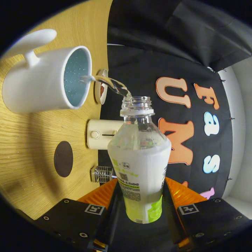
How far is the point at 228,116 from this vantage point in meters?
0.890

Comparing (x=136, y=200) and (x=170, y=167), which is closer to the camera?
(x=136, y=200)

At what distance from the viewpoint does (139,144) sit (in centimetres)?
8.6

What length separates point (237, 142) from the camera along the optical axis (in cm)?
99.7

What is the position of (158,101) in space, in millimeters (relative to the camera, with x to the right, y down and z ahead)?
(218, -200, 752)

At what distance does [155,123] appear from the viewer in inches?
27.94

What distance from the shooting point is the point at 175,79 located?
819 mm

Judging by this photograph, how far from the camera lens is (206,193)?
671 millimetres

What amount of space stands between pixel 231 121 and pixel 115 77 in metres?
1.307

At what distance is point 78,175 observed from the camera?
289 mm

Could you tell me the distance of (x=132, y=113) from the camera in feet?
0.309

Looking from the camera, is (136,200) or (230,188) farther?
(230,188)

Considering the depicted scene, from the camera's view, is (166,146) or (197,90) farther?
(197,90)

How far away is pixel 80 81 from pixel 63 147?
0.586 feet

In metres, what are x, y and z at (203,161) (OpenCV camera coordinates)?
(0.592, 0.319, 0.707)

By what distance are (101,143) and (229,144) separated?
1236 millimetres

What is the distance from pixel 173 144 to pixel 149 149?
0.675 meters

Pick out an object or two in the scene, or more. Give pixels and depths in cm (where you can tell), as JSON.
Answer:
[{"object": "small wire rack", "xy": [102, 173]}, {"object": "cup", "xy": [45, 80]}, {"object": "dark round coaster", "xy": [63, 158], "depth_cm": 21.7}, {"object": "bottle", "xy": [140, 164], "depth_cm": 8.3}]
